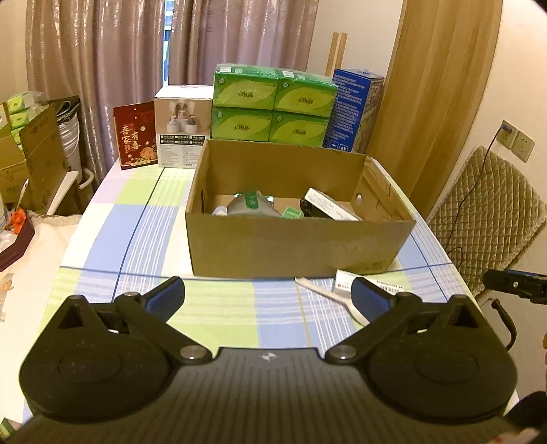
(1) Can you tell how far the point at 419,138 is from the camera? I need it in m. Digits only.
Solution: 0.76
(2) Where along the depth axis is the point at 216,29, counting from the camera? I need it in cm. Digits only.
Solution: 108
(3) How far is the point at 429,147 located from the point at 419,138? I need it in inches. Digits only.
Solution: 3
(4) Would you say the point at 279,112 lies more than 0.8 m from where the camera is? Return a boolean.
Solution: False
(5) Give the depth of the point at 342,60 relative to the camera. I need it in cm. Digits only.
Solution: 86
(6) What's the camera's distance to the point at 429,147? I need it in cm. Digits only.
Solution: 79
